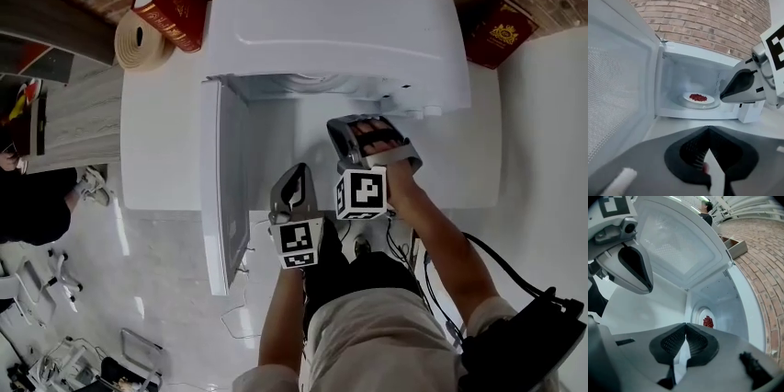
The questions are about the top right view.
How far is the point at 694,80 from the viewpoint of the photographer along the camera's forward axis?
49.3 centimetres

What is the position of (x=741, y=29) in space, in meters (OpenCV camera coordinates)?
(0.419, -0.577, 0.383)

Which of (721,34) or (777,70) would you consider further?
(721,34)

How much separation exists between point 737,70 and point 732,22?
0.654 m

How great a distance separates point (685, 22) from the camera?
415 millimetres

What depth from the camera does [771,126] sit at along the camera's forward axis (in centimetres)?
21.7

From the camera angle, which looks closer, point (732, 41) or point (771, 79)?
point (771, 79)

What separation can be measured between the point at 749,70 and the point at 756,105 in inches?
8.85

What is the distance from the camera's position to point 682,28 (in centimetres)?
43.4

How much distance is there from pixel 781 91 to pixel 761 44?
0.072m

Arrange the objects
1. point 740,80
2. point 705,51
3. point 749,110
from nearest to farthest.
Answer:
point 740,80 < point 705,51 < point 749,110

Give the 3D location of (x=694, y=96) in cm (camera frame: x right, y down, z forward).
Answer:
(3.8, -0.7, 37.0)

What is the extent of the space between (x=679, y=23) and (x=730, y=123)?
0.694 metres

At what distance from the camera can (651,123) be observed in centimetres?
23.9

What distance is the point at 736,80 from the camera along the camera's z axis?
133mm

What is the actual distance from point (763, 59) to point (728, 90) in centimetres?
9.6

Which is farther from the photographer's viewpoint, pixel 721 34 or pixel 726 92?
pixel 721 34

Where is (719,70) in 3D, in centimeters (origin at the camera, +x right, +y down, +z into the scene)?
(21.4, -17.9, 44.8)

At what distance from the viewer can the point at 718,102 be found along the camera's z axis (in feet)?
1.135

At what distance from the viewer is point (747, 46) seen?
427 millimetres

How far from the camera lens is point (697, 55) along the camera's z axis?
202 mm

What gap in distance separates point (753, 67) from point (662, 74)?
25.2cm

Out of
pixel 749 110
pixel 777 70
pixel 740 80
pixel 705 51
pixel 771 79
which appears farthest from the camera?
pixel 749 110
